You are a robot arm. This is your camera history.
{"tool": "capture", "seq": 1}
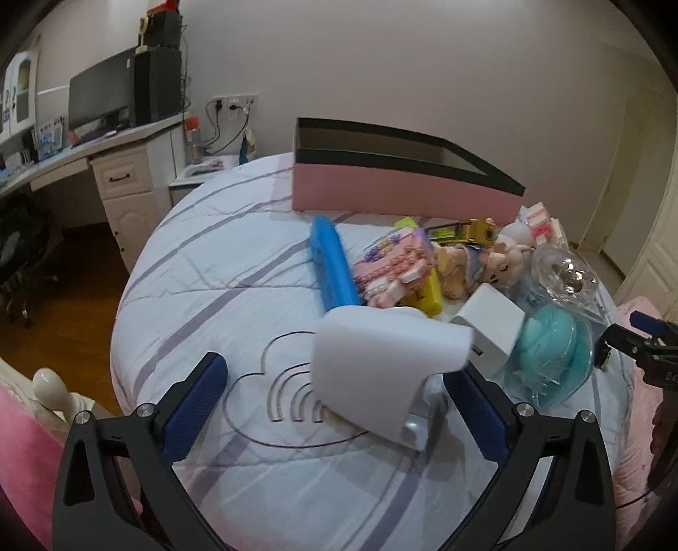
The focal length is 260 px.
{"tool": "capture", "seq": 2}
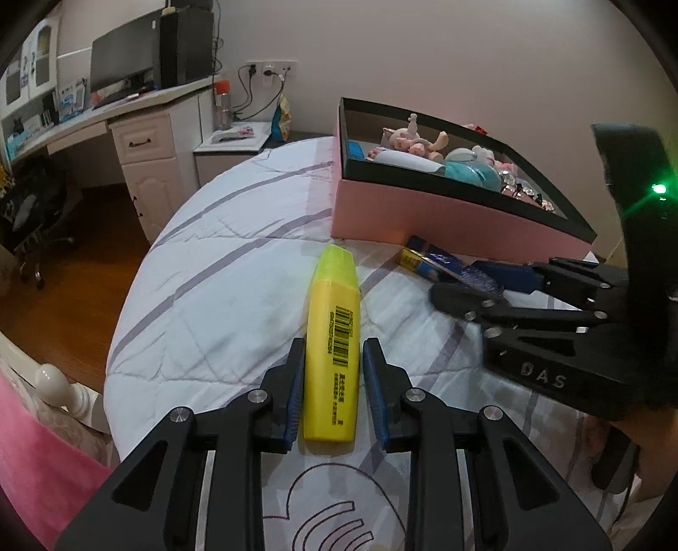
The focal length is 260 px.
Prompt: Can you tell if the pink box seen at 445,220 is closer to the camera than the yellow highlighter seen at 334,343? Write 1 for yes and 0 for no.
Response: 0

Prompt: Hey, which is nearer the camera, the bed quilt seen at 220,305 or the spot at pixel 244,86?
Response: the bed quilt seen at 220,305

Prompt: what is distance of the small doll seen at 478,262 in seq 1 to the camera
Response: Close to 15 centimeters.

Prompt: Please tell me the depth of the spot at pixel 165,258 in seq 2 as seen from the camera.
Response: That's 14 centimeters.

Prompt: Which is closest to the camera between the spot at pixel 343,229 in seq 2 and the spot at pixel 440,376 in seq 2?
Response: The nearer one is the spot at pixel 440,376 in seq 2.

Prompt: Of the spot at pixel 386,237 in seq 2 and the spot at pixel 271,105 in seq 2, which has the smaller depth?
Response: The spot at pixel 386,237 in seq 2 is closer to the camera.

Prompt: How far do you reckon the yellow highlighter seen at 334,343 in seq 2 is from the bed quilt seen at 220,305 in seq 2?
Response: Around 6 centimeters, point to point.

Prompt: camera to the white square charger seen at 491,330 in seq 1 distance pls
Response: 12 centimeters or so.

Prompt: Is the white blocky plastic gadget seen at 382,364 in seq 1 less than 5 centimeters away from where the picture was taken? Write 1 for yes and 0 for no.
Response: 0

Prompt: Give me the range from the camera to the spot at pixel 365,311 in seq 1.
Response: 9 centimeters, roughly.

